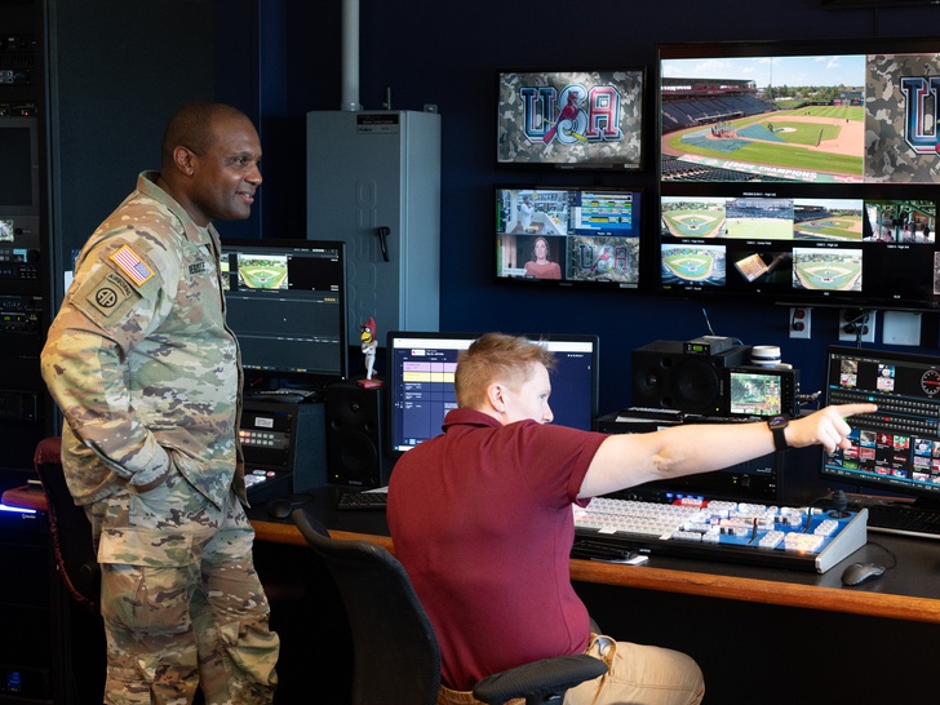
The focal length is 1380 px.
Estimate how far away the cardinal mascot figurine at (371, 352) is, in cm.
406.2
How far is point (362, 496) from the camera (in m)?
3.604
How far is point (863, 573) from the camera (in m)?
2.871
